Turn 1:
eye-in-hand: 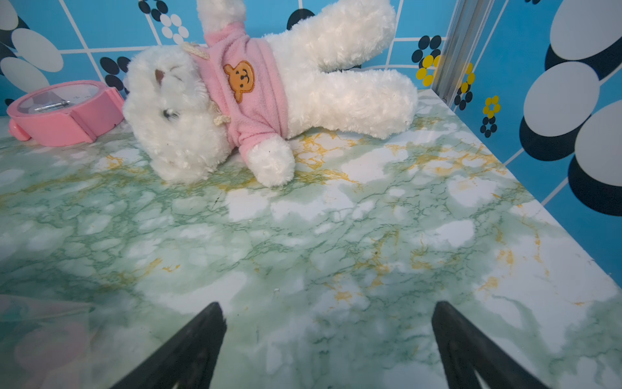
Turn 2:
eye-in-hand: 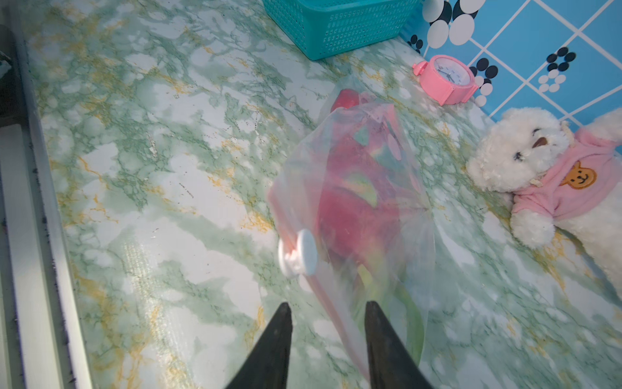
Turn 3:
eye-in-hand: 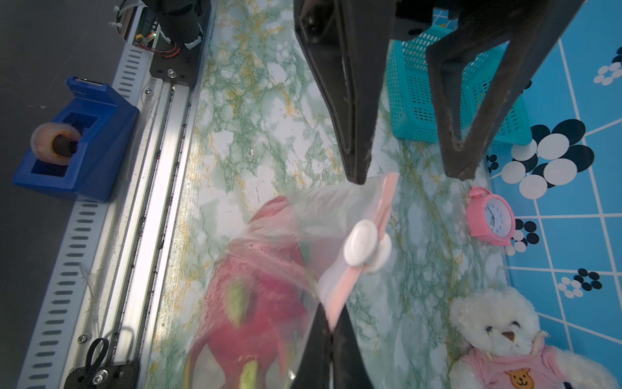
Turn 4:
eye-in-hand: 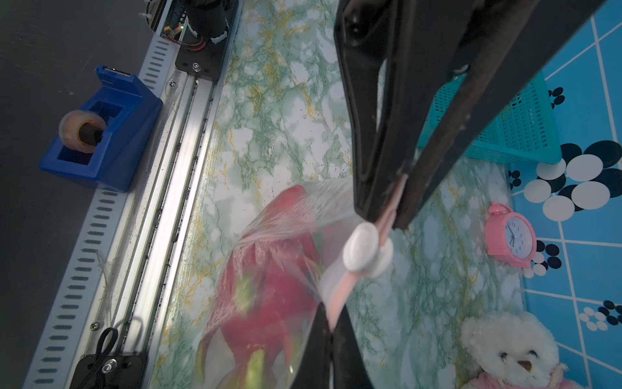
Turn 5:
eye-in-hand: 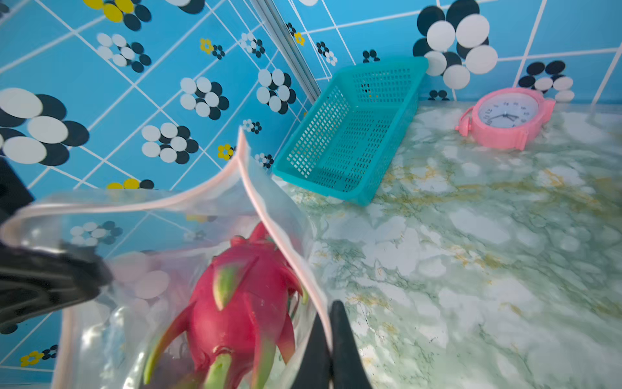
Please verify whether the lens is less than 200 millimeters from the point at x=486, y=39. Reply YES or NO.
NO
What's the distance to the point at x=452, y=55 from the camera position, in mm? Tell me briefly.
I'd estimate 446 millimeters.
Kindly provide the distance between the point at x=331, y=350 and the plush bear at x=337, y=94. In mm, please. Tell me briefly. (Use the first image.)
It's about 228 millimeters.
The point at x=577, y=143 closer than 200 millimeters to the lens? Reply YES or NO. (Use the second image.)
NO
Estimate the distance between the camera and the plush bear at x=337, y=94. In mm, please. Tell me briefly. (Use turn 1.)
I'd say 248 millimeters.
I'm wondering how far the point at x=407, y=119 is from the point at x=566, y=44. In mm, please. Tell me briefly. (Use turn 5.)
Around 255 millimeters, point to point.
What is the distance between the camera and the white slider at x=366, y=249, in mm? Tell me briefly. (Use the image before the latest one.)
Its depth is about 77 millimeters.
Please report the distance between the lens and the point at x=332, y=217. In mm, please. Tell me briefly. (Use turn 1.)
The camera is 219 millimeters from the point at x=332, y=217.
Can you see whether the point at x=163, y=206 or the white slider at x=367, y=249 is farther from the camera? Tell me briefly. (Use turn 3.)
It's the point at x=163, y=206.
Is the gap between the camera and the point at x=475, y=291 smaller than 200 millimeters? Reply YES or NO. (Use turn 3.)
NO
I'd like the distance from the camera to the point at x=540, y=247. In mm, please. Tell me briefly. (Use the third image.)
I'd estimate 484 millimeters.
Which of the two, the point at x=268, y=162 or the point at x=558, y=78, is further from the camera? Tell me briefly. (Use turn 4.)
I think the point at x=558, y=78.
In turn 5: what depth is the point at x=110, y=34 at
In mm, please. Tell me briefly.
424 millimeters.
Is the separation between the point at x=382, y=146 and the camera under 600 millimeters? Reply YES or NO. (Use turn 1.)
YES
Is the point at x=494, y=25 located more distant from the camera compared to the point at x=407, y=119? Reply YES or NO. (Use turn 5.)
NO
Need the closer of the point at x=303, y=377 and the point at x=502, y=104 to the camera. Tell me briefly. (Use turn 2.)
Looks like the point at x=303, y=377.
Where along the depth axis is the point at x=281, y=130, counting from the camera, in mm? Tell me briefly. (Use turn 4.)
Approximately 418 millimeters.
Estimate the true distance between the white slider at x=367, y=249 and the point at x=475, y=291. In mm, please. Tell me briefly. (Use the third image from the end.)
Approximately 493 millimeters.
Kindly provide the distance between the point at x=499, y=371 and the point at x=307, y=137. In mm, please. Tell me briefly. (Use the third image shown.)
Roughly 523 millimeters in a straight line.
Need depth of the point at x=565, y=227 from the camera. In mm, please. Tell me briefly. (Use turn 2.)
Roughly 334 millimeters.
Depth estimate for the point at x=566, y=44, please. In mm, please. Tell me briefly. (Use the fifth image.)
The camera is 339 millimeters from the point at x=566, y=44.
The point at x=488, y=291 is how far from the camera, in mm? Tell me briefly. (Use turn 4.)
That's 489 millimeters.
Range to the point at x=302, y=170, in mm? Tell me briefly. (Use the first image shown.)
It's 260 millimeters away.
